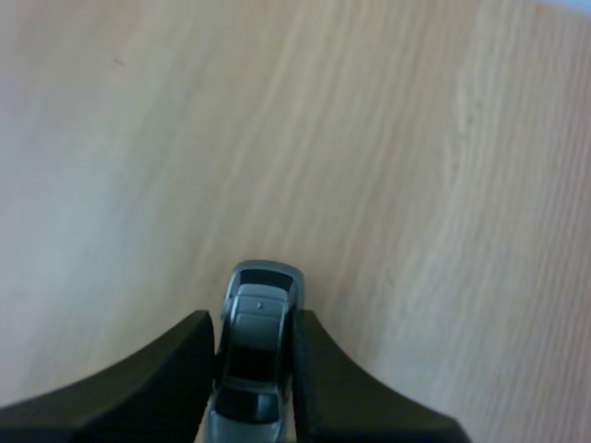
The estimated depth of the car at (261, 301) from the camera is 114 mm.
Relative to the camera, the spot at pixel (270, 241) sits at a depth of 145 mm.
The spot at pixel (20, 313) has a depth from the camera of 135 mm.
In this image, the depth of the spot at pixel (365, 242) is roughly 148 mm.
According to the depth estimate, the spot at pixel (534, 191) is 156 mm from the camera.
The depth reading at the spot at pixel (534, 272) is 150 mm.
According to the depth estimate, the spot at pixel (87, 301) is 137 mm from the camera.
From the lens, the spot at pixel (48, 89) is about 150 mm away.
